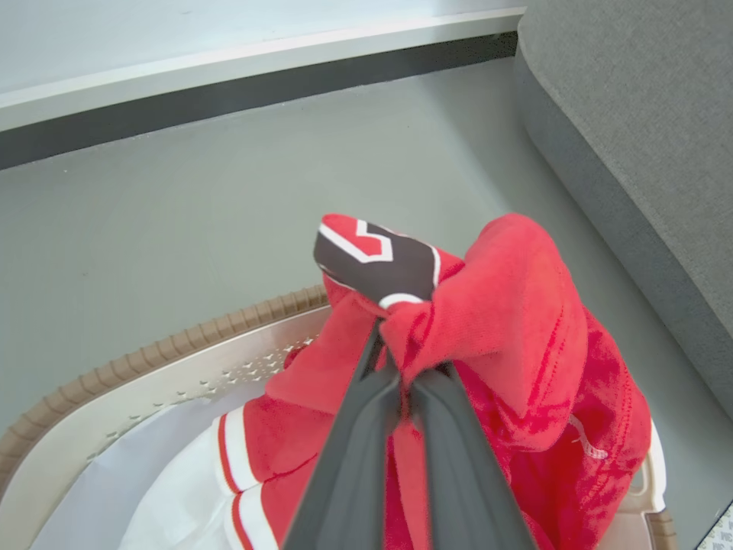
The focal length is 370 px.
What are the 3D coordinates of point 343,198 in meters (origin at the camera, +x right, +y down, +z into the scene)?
(-0.024, -0.082, 0.410)

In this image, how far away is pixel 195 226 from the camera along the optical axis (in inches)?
14.71

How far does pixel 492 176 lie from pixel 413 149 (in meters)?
0.10

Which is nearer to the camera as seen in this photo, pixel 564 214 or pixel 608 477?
pixel 608 477

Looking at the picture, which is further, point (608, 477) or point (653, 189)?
point (653, 189)

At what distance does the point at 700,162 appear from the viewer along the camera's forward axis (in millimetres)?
262

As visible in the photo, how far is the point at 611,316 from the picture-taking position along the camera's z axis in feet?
1.29

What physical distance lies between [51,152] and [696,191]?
58.1 centimetres

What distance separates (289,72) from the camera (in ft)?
1.39

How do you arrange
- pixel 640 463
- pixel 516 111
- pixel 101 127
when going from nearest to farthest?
pixel 640 463 → pixel 101 127 → pixel 516 111

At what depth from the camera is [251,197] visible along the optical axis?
39.5 cm

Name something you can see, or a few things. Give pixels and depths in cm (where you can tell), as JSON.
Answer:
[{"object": "basket", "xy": [134, 360], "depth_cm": 17.4}, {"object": "clothing", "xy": [518, 343]}, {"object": "seat", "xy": [708, 152], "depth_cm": 25.5}]

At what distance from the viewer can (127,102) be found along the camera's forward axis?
0.37 metres

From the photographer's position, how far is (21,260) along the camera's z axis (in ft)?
1.11

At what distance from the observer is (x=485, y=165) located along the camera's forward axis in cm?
45.8

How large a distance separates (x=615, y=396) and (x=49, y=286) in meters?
0.43

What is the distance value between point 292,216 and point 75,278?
19.8cm

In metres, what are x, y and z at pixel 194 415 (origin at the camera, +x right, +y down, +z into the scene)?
(-0.103, 0.085, 0.225)
